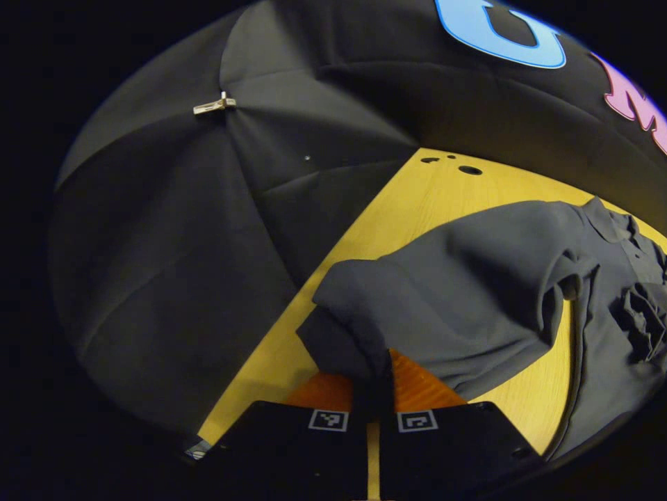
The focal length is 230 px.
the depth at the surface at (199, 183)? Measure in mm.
Approximately 403mm.
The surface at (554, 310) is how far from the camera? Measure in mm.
Approximately 108mm.
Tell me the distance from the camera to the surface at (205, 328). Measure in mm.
Approximately 465mm.
